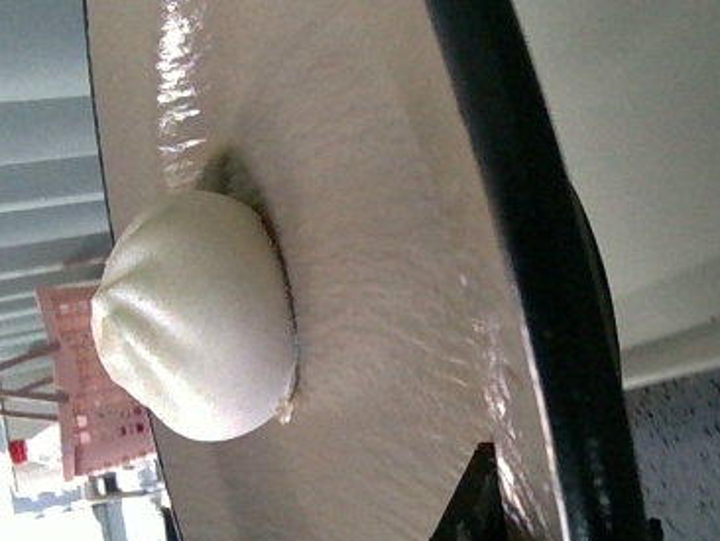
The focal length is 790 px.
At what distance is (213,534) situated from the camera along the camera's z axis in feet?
0.743

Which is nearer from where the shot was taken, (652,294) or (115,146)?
(652,294)

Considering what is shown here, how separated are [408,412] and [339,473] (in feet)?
0.131

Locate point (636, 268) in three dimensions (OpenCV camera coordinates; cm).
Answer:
(7.4, -0.1, 20.4)

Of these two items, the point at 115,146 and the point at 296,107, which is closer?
the point at 296,107

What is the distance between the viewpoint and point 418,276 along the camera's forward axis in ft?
0.375

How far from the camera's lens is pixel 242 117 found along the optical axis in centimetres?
16.9

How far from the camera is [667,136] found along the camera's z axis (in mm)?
188

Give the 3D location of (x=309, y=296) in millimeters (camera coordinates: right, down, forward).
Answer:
(-10, 5, 157)

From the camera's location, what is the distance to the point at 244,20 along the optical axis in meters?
0.154

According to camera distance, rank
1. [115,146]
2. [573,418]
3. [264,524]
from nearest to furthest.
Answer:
1. [573,418]
2. [264,524]
3. [115,146]

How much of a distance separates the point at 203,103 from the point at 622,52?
108 mm

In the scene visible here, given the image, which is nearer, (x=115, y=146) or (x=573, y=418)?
(x=573, y=418)

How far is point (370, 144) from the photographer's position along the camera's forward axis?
0.120 m

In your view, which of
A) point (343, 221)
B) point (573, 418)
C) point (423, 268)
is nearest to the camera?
point (573, 418)

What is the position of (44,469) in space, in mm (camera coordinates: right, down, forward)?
(-418, 266, 1082)

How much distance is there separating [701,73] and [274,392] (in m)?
0.121

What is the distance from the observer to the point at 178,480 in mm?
243

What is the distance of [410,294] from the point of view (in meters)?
0.118

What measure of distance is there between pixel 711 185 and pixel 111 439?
1.003m

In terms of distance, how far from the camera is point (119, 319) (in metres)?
0.165

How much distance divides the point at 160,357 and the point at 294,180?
0.147ft

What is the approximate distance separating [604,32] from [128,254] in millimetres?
135
